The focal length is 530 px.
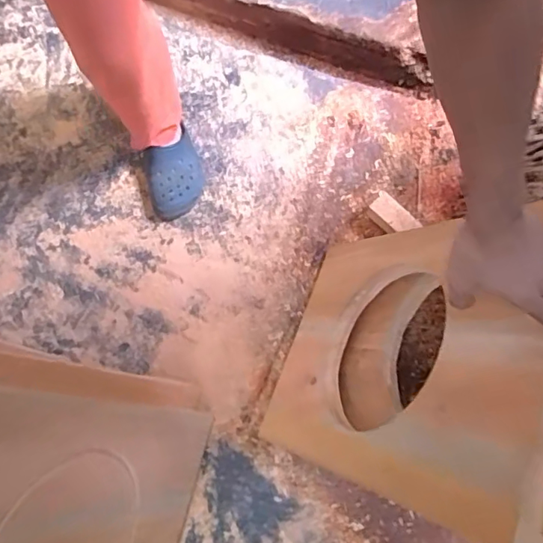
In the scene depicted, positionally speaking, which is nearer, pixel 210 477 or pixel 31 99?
pixel 210 477

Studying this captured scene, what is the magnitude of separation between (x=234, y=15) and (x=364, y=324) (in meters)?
0.870

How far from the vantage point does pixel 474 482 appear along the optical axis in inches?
22.06

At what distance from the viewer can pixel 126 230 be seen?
1.068 m

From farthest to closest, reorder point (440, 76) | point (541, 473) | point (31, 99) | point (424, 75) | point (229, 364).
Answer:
1. point (424, 75)
2. point (31, 99)
3. point (229, 364)
4. point (541, 473)
5. point (440, 76)

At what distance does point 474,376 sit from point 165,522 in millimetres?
539

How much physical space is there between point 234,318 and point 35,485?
0.438 meters

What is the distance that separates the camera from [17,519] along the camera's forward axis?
66.8 cm

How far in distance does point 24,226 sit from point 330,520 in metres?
0.802

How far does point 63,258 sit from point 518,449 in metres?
0.860

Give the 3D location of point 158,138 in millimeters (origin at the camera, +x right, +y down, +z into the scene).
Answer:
(-219, -257, 999)

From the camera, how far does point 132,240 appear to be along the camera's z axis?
1.063 meters

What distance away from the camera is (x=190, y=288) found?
103.7 cm

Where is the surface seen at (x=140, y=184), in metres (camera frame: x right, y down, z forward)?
(-0.275, -0.184, 1.095)

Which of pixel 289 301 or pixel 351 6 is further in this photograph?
pixel 351 6

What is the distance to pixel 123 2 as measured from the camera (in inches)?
22.91

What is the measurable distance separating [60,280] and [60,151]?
0.285m

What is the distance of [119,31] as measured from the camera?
0.604m

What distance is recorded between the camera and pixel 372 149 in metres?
1.101

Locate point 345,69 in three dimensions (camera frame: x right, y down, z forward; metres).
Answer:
(0.197, -0.534, 1.344)

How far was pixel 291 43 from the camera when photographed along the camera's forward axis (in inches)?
51.53

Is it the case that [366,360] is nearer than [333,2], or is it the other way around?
[366,360]

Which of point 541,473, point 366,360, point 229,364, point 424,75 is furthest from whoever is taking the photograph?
point 424,75
